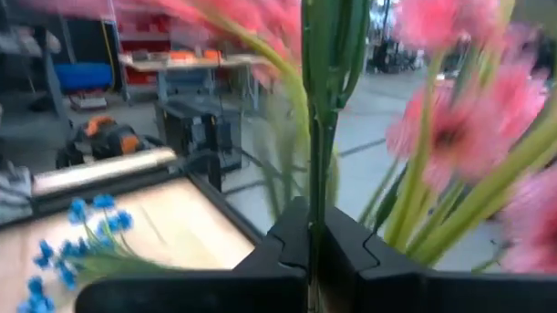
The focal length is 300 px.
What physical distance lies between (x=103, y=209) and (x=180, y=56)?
2.84 meters

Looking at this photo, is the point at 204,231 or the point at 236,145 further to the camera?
the point at 236,145

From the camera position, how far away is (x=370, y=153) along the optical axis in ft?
9.51

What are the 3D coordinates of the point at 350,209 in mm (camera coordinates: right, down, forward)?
(501, 368, 2043)

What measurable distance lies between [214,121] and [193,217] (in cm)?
174.7

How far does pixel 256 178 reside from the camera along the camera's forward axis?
240.3 cm

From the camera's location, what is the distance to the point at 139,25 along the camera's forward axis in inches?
149.48

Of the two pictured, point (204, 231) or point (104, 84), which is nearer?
point (204, 231)

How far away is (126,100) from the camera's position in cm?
395.9

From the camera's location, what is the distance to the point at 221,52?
3.25 meters

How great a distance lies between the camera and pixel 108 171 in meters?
0.68

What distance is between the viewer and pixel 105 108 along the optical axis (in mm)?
3658

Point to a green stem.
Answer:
[315,165]

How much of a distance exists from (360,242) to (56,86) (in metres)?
2.74

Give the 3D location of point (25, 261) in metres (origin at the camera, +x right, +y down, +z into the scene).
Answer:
(-0.382, 0.158, 0.446)

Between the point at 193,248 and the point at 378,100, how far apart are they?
4.59 meters

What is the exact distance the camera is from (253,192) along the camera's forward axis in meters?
2.22

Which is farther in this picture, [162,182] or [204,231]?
[162,182]
